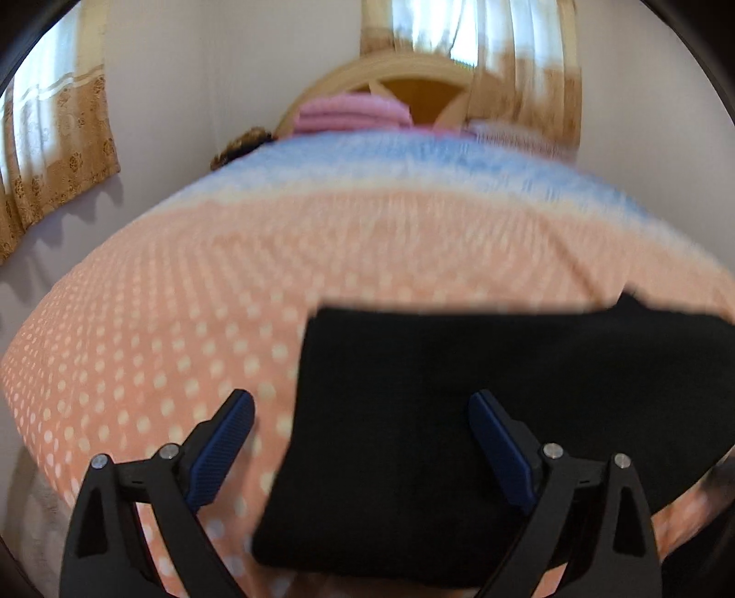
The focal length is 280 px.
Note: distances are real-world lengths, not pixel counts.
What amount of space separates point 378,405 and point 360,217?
0.226m

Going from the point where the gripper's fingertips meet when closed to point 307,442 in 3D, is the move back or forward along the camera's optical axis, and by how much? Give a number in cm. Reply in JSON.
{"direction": "back", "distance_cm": 3.3}

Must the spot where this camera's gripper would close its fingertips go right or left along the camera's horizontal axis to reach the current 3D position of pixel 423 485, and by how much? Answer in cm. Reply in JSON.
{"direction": "right", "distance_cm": 2.2}

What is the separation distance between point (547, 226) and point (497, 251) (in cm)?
13.3

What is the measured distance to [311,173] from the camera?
0.457 meters

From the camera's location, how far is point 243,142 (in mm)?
1310

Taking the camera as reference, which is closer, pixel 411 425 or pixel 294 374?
pixel 411 425

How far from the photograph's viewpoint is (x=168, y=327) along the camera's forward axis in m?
0.161

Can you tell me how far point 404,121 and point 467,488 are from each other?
1.478m

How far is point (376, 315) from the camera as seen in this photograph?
131 millimetres

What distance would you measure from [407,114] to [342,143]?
26.15 inches

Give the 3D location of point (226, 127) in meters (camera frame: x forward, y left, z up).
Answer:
(1.531, 0.954, 1.347)

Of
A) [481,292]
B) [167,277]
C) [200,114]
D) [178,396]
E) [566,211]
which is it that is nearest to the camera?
[178,396]

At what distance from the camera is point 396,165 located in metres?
0.457

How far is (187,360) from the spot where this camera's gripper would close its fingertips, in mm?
101

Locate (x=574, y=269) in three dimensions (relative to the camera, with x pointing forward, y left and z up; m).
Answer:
(0.211, -0.208, 0.044)

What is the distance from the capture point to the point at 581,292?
184mm

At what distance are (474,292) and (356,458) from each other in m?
0.140

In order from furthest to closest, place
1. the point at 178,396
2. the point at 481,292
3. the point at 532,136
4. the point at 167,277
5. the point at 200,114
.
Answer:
the point at 200,114
the point at 532,136
the point at 167,277
the point at 481,292
the point at 178,396

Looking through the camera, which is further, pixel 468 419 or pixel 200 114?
pixel 200 114

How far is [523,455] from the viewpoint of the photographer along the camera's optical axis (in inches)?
2.45

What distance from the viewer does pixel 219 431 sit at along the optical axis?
7.8 cm

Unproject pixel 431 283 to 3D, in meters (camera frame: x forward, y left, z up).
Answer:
(0.191, -0.050, 0.022)

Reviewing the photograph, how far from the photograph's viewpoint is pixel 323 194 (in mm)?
350

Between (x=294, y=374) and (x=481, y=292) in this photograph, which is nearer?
(x=294, y=374)

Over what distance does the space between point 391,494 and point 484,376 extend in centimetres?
6.2

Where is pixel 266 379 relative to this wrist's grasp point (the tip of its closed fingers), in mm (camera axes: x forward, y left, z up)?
(0, 45, 3)
